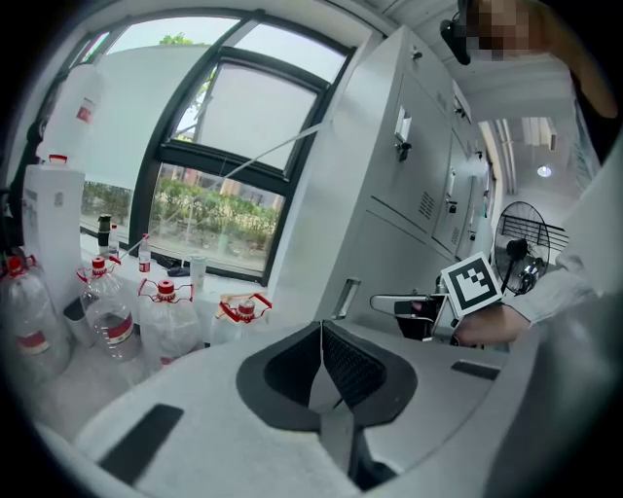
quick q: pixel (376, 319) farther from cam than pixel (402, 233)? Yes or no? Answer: Yes
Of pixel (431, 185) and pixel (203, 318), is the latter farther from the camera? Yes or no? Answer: Yes
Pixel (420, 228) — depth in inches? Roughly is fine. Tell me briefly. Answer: Along the camera's viewing axis, pixel (420, 228) is 14 inches out.
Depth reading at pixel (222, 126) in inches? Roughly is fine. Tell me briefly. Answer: The distance from the camera to pixel (222, 126) is 26 inches.
